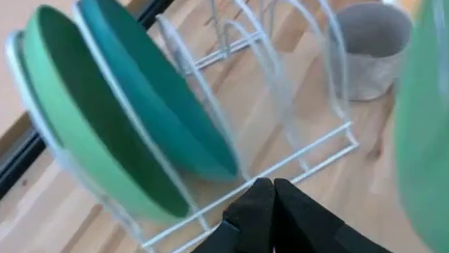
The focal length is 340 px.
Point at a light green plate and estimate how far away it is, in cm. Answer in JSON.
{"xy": [90, 122], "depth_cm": 24.3}
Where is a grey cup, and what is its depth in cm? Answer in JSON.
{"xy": [376, 26], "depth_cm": 44.8}
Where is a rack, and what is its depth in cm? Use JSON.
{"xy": [277, 85], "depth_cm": 50.4}
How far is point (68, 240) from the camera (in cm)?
43.4
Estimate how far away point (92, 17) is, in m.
0.264
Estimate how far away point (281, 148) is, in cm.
45.0
